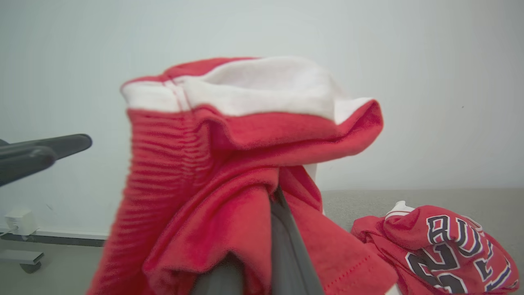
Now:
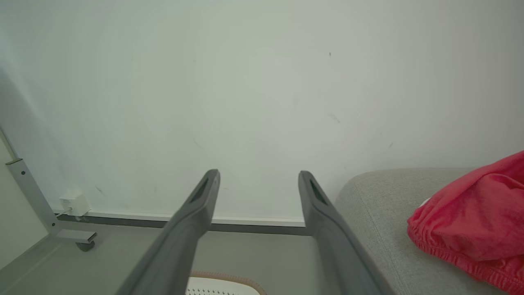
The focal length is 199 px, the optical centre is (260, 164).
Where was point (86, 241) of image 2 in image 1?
[31, 262]
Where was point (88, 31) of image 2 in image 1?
[47, 52]
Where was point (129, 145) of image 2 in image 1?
[83, 163]
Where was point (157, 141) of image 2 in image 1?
[112, 160]
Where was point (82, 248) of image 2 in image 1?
[27, 269]
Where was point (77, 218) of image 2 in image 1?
[24, 237]
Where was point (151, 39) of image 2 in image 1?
[110, 65]
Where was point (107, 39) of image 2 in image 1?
[66, 61]
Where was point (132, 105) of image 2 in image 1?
[88, 124]
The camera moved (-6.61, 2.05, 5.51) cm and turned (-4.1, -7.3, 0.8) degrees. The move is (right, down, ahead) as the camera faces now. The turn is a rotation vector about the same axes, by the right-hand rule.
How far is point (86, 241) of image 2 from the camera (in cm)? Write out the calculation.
In image 1: (31, 262)
Lens distortion: too large to triangulate
Depth by eye ~ 70.7 cm
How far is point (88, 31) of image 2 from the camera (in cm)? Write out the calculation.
In image 1: (47, 52)
Lens distortion: too large to triangulate
Depth by eye ~ 55.0 cm
